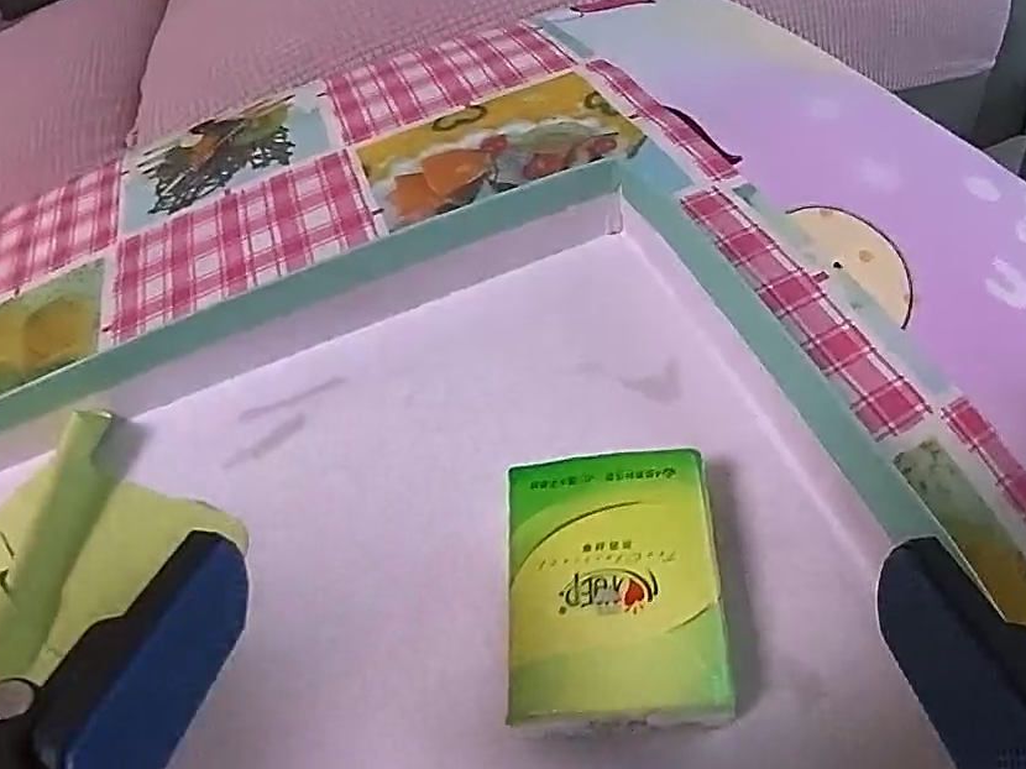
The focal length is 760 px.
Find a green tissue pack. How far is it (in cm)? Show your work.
Pixel: (614, 574)
Edge pixels: (509, 595), (719, 584)
Apparent size = sqrt((719 - 509)**2 + (595 - 584)**2) = 210 px
Physical size ~ 4.5 cm
Depth = focal length * physical size / apparent size = 760 * 4.5 / 210 = 16.3 cm
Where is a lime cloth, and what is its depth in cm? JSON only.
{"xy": [64, 556], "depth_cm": 19.5}
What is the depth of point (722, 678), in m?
0.140
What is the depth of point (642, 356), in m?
0.228
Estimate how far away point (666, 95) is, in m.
0.339
